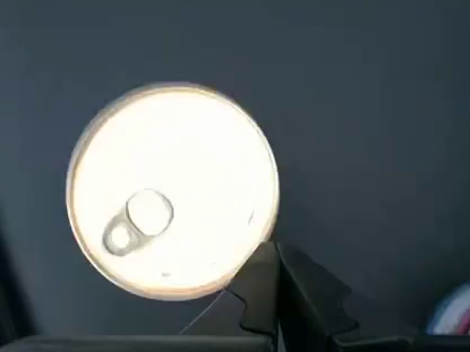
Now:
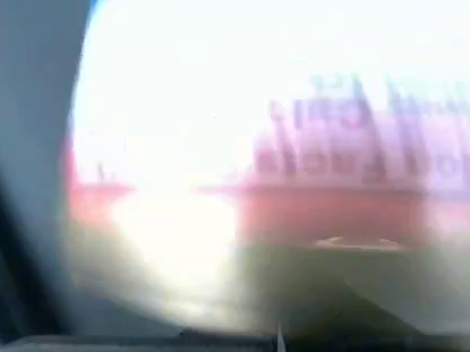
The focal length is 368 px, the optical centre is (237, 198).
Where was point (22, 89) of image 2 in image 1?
[51, 247]
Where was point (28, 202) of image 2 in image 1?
[49, 320]
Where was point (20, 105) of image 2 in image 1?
[49, 257]
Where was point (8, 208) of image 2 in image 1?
[35, 325]
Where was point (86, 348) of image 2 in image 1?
on the gripper
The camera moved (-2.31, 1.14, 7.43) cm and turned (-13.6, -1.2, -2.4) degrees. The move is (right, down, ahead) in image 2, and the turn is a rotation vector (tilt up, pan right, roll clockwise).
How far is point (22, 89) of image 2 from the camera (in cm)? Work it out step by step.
Match in image 1: (51, 247)
Lens distortion: small
Corrected for the turn = (51, 247) rotated by (13.6, 1.2, 2.4) degrees = (61, 152)
Parallax in y = 152 - 89 = 63 px
Pixels from centre = 152 - 198 = -46 px
Depth = (focal length * move down - pixels from centre * move ahead) / parallax = (368 * 1.14 - (-46) * 7.43) / 63 = (419.52 - (-341.78)) / 63 = 761.3 / 63 = 12.1 cm
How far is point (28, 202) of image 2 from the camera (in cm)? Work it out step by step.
Match in image 1: (49, 320)
Lens distortion: small
Corrected for the turn = (49, 320) rotated by (13.6, 1.2, 2.4) degrees = (64, 221)
Parallax in x = 64 - 28 = 36 px
Pixels from centre = 64 - 237 = -173 px
Depth = (focal length * move right - pixels from centre * move ahead) / parallax = (368 * (-2.31) - (-173) * 7.43) / 36 = (-850.08 - (-1285.39)) / 36 = 435.31 / 36 = 12.1 cm
